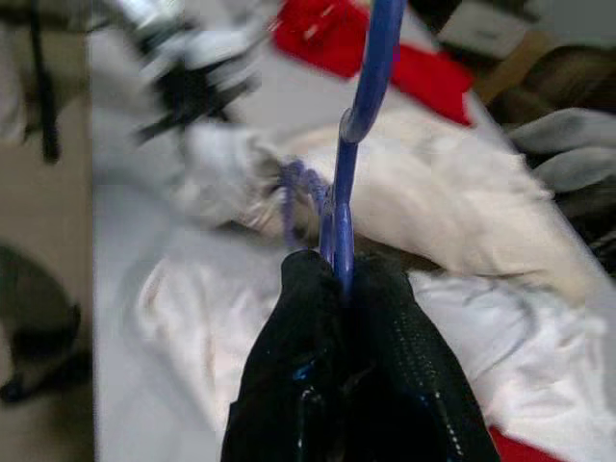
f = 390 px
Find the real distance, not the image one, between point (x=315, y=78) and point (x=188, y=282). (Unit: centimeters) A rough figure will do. 42 centimeters
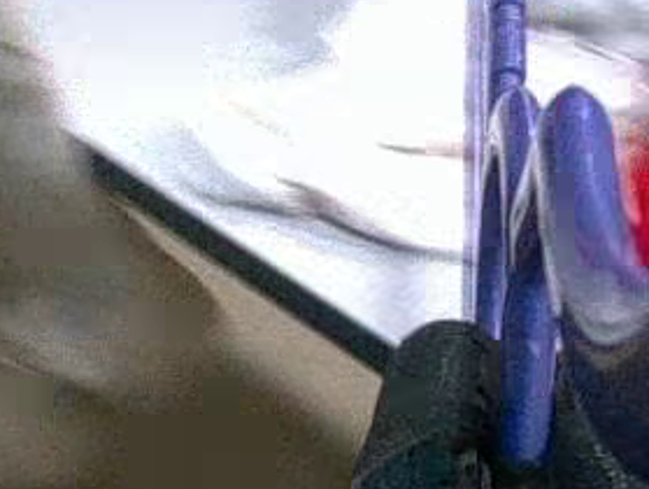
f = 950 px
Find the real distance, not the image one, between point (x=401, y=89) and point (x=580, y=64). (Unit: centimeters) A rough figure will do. 10 centimeters
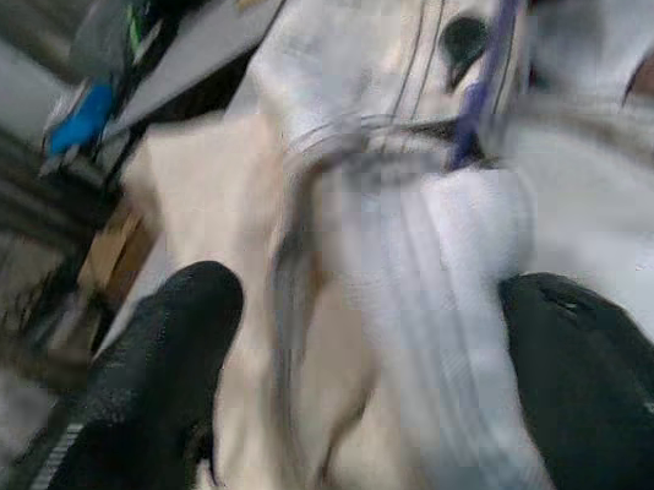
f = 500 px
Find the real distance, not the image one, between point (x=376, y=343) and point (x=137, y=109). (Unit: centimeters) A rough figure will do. 104 centimeters
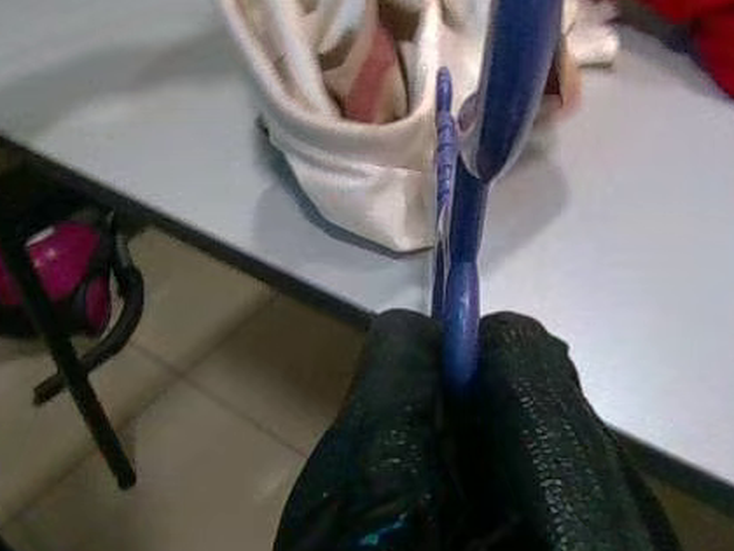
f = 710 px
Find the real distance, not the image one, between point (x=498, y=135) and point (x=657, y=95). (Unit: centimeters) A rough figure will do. 38 centimeters
